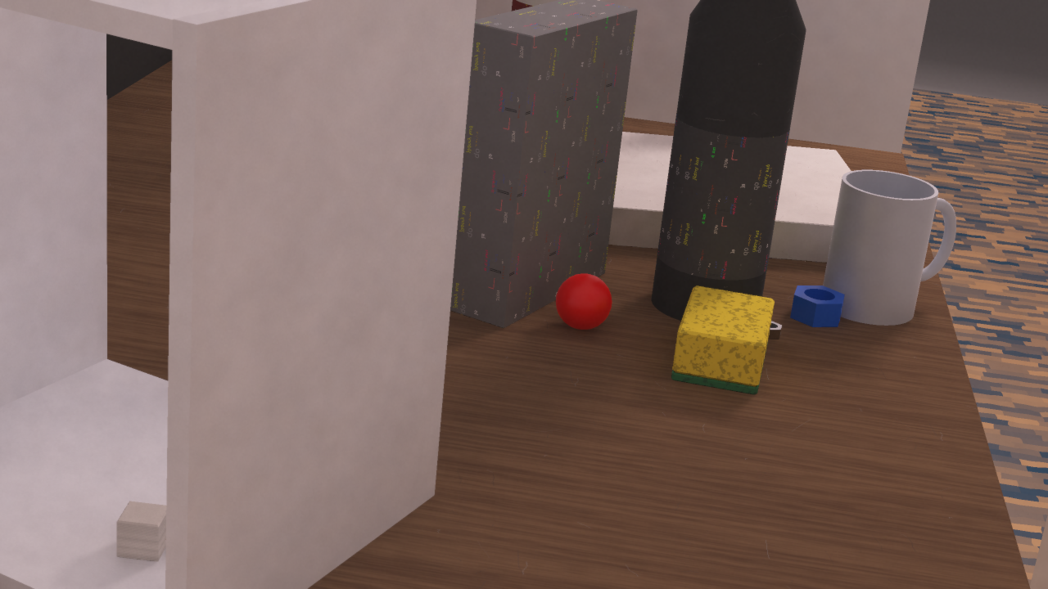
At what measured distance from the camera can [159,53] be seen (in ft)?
5.88

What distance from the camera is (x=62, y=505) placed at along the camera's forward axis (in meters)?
0.87

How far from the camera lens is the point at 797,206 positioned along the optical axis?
1.43 metres

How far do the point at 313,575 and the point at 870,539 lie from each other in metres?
0.34

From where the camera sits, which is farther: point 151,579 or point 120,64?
point 120,64

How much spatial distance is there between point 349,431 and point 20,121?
281mm

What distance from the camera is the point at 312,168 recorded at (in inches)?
28.99

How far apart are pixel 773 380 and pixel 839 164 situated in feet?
1.57

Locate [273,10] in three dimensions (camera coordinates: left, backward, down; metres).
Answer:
(0.108, -0.679, -0.123)

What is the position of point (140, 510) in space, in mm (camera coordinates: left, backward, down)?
(202, -827, 114)

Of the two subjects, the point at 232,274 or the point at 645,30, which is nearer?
the point at 232,274

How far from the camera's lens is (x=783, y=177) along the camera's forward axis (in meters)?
1.51

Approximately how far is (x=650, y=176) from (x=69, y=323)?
0.63 metres

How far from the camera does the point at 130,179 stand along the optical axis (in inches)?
56.15

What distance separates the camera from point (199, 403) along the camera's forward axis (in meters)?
0.71

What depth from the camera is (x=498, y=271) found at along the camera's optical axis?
3.859ft

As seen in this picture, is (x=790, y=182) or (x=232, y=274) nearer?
(x=232, y=274)
